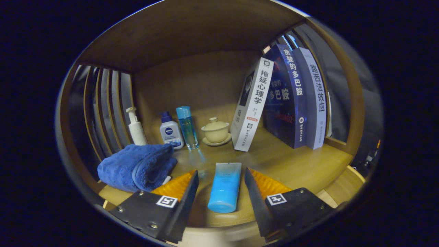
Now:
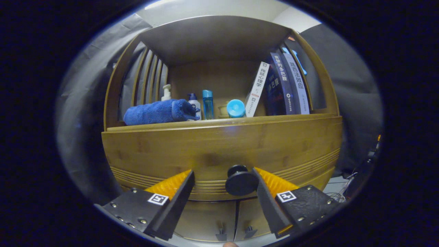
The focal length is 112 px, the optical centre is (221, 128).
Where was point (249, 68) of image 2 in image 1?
[239, 60]
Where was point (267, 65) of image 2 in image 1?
[271, 63]
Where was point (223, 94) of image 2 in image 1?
[206, 103]
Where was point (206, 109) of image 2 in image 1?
[185, 133]
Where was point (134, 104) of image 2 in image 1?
[102, 156]
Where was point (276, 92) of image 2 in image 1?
[282, 107]
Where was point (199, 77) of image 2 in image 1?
[171, 82]
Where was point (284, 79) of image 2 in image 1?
[299, 92]
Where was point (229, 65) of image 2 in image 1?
[210, 59]
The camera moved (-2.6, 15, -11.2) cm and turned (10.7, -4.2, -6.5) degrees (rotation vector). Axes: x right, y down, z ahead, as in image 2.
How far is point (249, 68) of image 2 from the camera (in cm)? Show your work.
Same point in image 1: (239, 60)
Lens distortion: too large to triangulate
Estimated depth ≈ 49.9 cm
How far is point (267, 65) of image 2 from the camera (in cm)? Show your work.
Same point in image 1: (271, 63)
Lens distortion: too large to triangulate
Estimated depth ≈ 32.5 cm
